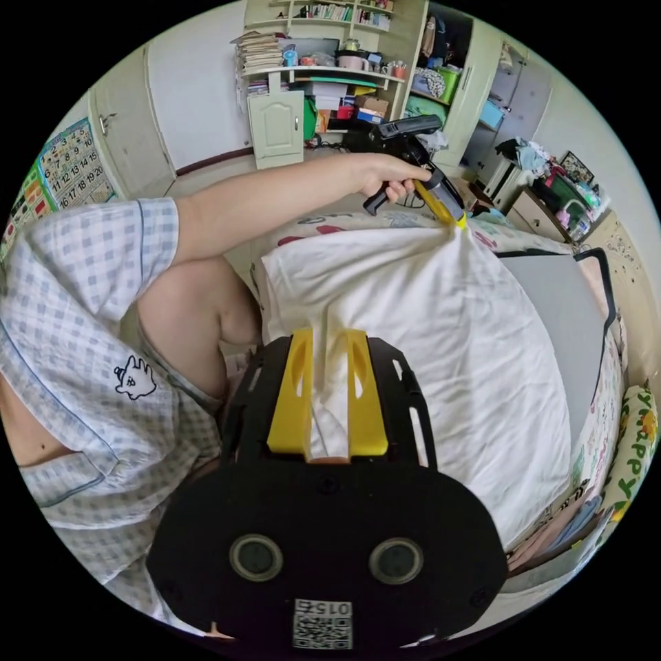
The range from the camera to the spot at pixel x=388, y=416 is 6.8 cm.
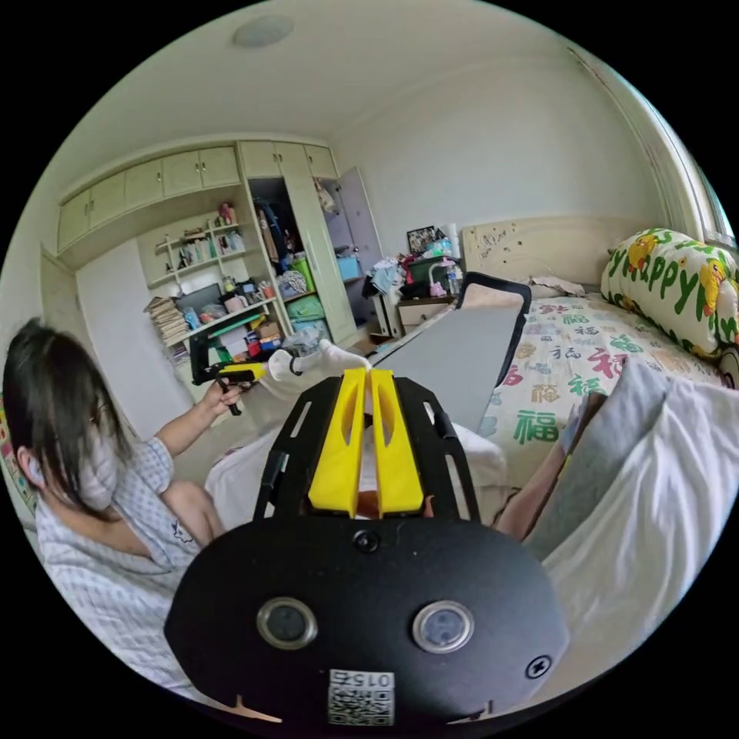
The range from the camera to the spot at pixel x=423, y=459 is 7.0 cm.
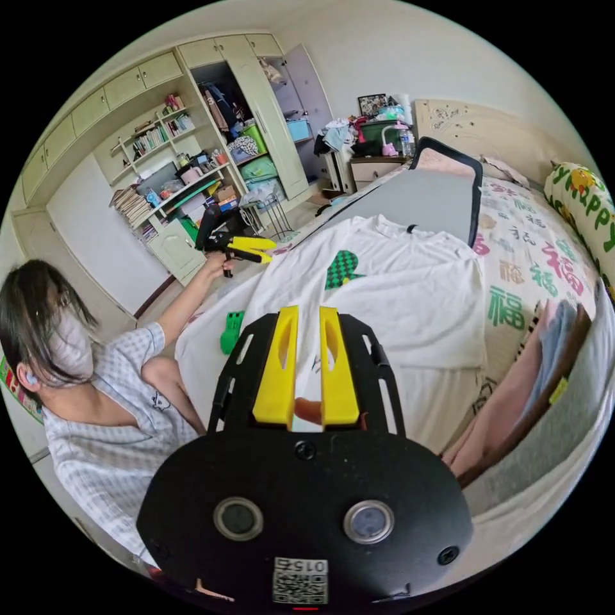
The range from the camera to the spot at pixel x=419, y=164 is 83.1 cm.
